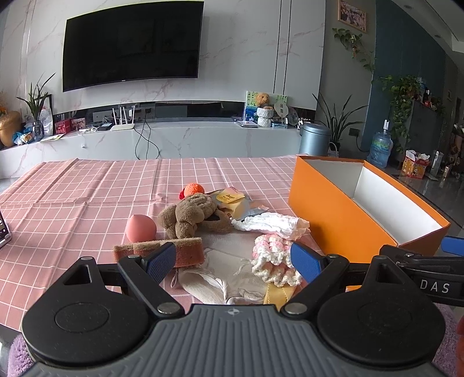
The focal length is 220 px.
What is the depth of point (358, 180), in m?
0.511
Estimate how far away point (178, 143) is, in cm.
162.1
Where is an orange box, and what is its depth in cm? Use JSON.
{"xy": [356, 210], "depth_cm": 27.0}
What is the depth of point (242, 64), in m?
1.634
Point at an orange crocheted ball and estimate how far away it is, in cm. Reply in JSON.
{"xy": [190, 189], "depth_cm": 43.4}
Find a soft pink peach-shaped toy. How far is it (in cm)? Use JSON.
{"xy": [141, 228], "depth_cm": 32.0}
